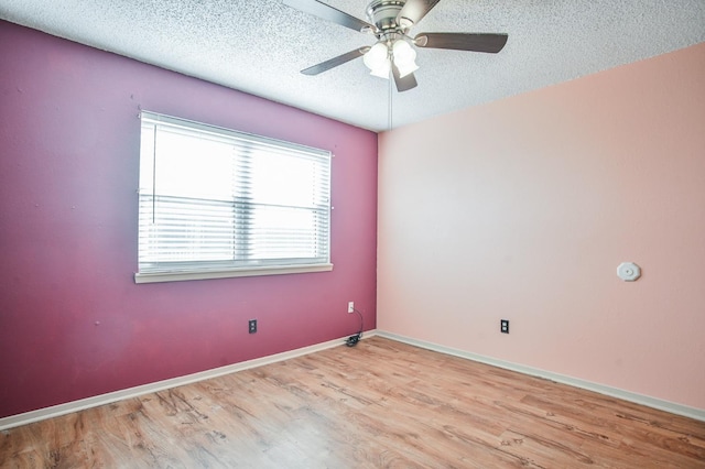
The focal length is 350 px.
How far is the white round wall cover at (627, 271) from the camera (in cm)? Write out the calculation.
Edge pixels: (616, 271), (641, 271)
Real span: about 17.5 cm
Apparent span = 641 - 616 = 25 px
Distance from the camera = focal length * real span / apparent span = 350 * 17.5 / 25 = 245.0 cm
